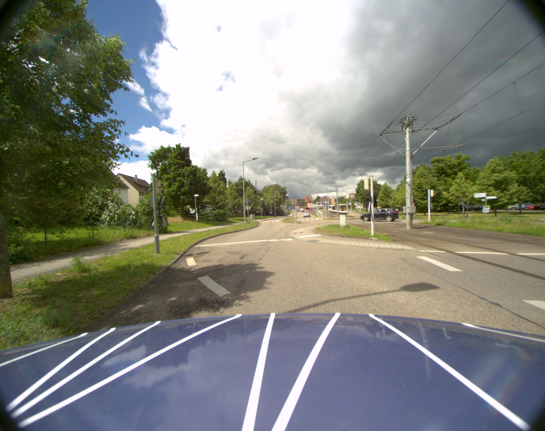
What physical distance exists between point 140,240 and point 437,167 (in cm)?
5691

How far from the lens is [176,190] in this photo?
2567 cm

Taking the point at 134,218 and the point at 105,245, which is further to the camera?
the point at 134,218

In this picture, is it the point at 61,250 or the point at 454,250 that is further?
the point at 61,250

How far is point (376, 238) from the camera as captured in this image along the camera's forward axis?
9513 mm

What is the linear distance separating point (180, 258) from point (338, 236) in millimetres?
8203

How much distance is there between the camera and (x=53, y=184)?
3.39 m

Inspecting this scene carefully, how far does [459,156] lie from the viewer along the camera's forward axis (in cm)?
4248

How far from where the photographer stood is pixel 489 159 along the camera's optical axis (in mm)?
27669

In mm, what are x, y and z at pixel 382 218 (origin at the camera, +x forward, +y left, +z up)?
(24054, -13738, -71)

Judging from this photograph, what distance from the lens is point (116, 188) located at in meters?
4.77

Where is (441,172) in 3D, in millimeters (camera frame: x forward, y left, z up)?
(45756, -40155, 10854)

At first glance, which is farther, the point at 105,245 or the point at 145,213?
the point at 145,213

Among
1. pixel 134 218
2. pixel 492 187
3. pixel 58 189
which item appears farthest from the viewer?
pixel 492 187

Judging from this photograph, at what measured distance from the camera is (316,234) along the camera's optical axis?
43.2ft

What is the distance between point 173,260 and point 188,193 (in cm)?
2081

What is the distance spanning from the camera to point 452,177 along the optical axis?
42044 mm

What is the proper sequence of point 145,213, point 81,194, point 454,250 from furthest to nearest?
point 145,213
point 454,250
point 81,194

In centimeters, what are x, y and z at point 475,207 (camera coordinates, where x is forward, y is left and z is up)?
(4193, -4434, 213)

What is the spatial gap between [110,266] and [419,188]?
46.3 meters

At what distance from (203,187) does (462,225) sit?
27.8m

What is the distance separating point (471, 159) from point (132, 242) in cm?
6258

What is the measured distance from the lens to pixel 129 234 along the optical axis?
41.6 feet
